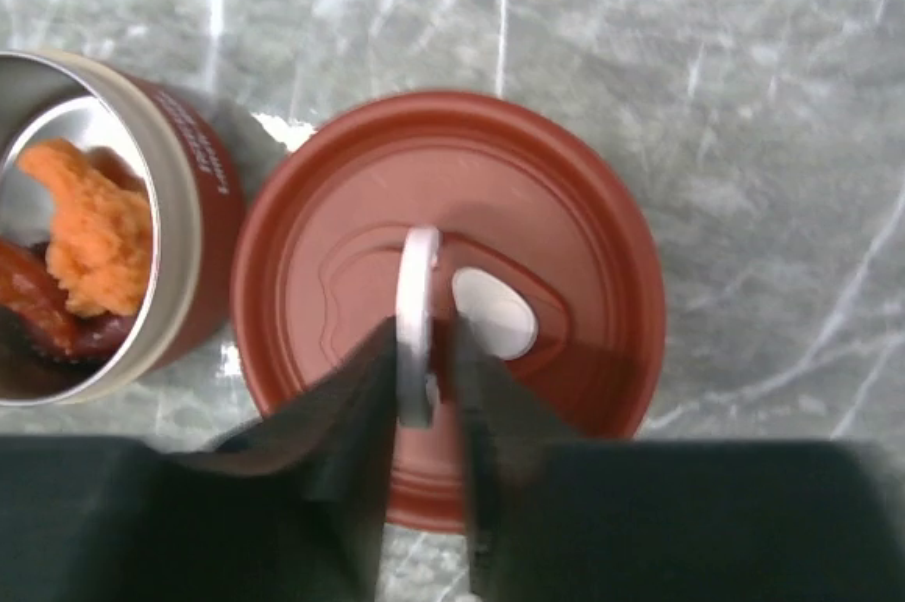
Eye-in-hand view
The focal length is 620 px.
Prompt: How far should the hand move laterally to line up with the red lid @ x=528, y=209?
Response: right by 2.5 centimetres

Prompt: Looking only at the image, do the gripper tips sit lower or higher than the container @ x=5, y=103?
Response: lower

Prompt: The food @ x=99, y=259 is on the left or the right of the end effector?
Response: left

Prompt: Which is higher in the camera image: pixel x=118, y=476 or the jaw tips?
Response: the jaw tips

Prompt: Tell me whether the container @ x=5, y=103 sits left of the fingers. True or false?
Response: true

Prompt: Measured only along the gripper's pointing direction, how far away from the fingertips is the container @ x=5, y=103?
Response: ~9.6 centimetres

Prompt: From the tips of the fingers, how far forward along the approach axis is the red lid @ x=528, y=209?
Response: ~2.5 centimetres

